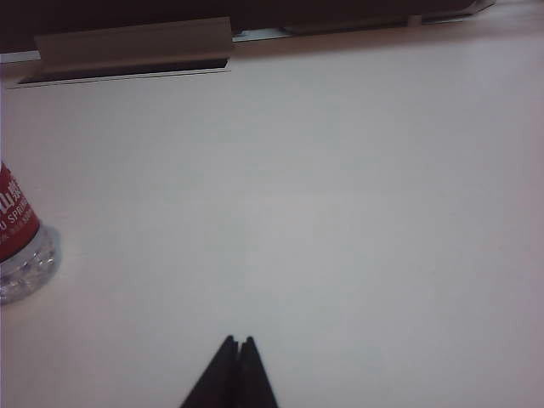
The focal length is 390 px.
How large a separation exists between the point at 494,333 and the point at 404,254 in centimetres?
7.3

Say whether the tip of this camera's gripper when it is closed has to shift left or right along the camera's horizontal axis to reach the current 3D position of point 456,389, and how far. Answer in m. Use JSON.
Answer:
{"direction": "right", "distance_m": 0.100}

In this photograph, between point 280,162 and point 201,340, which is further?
point 280,162

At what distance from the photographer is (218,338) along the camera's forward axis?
0.236 m

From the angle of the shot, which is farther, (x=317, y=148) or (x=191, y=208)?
(x=317, y=148)

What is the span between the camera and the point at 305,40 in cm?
69.7

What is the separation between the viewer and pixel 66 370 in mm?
229

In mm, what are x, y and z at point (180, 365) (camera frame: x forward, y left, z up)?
(224, 56, -94)

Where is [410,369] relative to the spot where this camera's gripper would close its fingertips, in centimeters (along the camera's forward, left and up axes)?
(11.3, -8.1, -5.2)

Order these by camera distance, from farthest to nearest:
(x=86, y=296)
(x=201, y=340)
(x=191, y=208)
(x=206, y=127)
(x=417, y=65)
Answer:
(x=417, y=65) → (x=206, y=127) → (x=191, y=208) → (x=86, y=296) → (x=201, y=340)

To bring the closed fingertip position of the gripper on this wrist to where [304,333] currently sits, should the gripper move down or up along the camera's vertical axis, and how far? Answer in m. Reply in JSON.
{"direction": "down", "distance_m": 0.041}

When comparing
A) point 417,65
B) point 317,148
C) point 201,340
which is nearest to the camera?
point 201,340

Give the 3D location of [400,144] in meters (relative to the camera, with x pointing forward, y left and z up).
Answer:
(0.389, -0.124, 0.059)

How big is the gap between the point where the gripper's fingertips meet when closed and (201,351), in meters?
0.148

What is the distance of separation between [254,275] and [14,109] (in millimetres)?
525

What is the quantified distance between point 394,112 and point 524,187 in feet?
0.558

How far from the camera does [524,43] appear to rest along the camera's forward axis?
0.572m

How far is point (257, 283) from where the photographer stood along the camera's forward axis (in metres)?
0.266

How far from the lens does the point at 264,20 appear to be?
69.0 centimetres

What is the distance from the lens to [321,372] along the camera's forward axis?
0.212 m

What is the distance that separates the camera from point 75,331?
25.1cm

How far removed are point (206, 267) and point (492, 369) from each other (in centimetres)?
18.8

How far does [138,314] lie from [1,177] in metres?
0.124

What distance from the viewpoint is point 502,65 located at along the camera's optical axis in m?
0.516

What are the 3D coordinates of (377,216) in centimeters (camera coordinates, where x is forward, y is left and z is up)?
(30.8, -8.0, -1.1)

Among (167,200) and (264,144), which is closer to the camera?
(167,200)

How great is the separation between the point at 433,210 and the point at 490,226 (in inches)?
1.61
